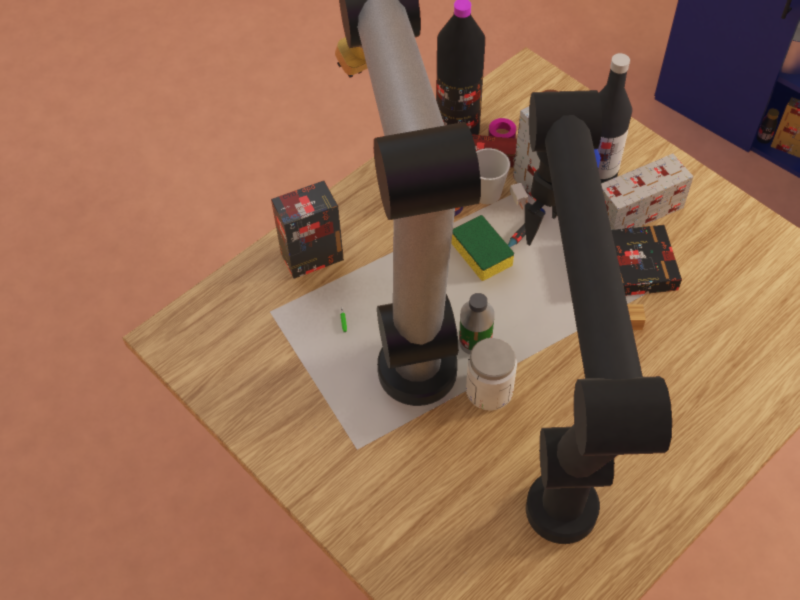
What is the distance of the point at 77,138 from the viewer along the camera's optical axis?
3222 mm

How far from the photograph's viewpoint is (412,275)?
4.753ft

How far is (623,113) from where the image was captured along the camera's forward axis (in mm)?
1851

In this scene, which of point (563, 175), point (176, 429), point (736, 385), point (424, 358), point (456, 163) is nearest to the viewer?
point (456, 163)

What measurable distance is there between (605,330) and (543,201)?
469 millimetres

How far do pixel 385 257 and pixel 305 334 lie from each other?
214mm

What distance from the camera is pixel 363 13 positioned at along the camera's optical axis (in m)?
1.586

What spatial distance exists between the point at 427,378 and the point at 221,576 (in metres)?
0.976

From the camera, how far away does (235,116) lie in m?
3.263

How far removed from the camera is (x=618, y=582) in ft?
5.209

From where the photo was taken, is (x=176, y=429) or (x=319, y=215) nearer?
(x=319, y=215)

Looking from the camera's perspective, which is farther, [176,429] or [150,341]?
[176,429]

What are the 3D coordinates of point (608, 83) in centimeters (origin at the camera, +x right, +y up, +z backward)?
(35.7, 37.1, -182.1)

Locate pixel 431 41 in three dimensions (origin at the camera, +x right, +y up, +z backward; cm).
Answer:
(10.2, 83.6, -343.5)

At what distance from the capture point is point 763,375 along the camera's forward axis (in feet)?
5.850

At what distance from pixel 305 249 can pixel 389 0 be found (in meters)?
0.474

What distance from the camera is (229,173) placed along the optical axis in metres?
3.133
